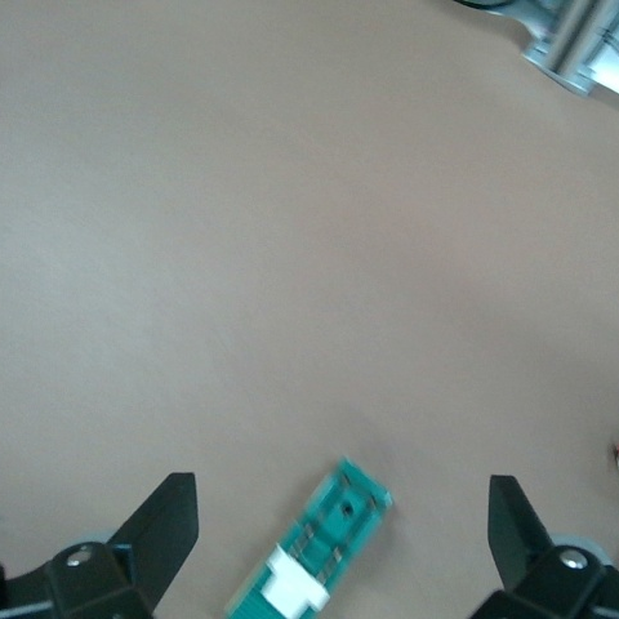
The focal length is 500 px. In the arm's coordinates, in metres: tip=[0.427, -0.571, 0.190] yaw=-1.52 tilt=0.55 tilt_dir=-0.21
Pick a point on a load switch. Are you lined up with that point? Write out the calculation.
Load switch: at (312, 553)
Spot straight below the gripper: (319, 525)
Error right in the picture ≈ -0.003 m
Error up in the picture ≈ -0.016 m
Picture right, in the arm's axes = (cos(yaw), sin(yaw)) = (cos(-1.52), sin(-1.52)) = (0.051, -0.999)
Picture up, in the arm's axes = (-sin(yaw), cos(yaw)) = (0.999, 0.051)
Move = error right · picture right + error up · picture up = -0.003 · (0.051, -0.999) + (-0.016) · (0.999, 0.051) = (-0.016, 0.002) m
New position = tip + move = (0.427, -0.571) + (-0.016, 0.002) = (0.411, -0.569) m
Distance to move = √((-0.016)² + 0.002²) = 0.016 m
Lined up (within 0.02 m)? 0.016 < 0.02, so yes
